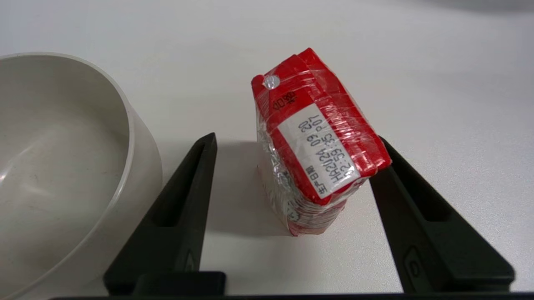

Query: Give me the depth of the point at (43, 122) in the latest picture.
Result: 6.2 in.
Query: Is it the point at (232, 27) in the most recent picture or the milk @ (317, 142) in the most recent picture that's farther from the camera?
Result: The point at (232, 27) in the most recent picture.
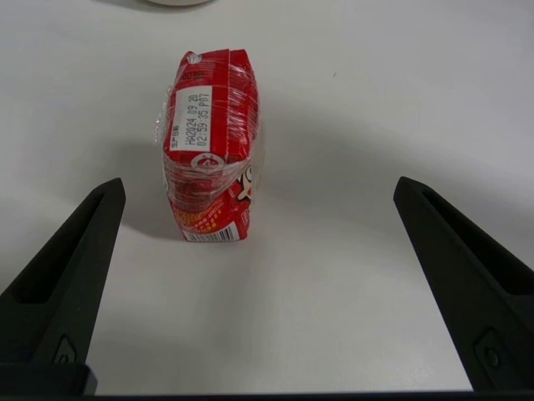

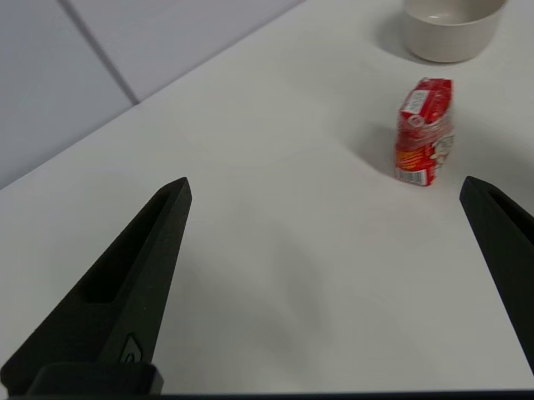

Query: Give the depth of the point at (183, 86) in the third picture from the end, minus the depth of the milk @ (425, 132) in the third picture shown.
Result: -3.2 in.
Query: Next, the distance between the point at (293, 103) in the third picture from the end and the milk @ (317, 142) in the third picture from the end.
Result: 0.6 in.
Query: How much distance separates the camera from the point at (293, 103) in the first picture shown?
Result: 3.3 in.
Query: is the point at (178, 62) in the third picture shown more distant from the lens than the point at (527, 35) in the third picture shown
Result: Yep.
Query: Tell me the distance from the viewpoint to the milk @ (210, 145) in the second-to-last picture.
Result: 4.7 in.
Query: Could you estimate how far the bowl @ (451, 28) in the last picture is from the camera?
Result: 14.3 in.
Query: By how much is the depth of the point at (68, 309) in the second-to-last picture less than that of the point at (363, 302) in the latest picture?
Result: 8.0 in.
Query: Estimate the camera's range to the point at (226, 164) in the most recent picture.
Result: 15.6 in.
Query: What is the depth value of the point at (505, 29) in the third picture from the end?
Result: 8.2 in.
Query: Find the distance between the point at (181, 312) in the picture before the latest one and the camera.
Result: 6.8 in.
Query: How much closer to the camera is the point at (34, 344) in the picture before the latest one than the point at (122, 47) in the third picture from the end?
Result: 5.8 in.
